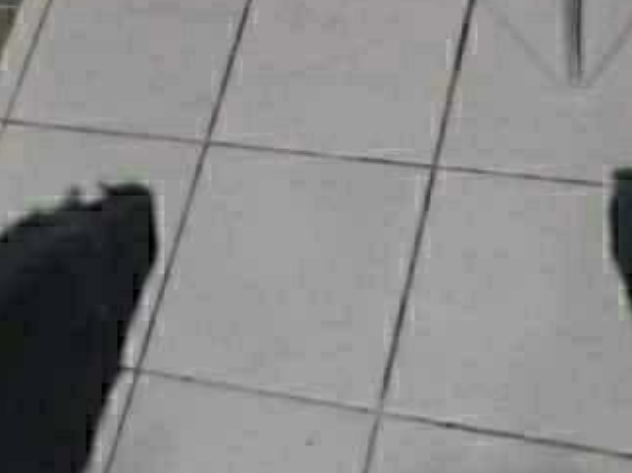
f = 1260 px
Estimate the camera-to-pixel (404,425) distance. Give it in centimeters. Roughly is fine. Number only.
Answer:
129
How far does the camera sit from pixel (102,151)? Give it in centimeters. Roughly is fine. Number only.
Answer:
152
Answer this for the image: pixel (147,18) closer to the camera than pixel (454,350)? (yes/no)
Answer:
No.
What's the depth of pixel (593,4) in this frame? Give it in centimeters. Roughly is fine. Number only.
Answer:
140
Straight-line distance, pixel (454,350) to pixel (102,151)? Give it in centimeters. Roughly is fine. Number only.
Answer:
50
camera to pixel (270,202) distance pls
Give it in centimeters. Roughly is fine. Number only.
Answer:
143
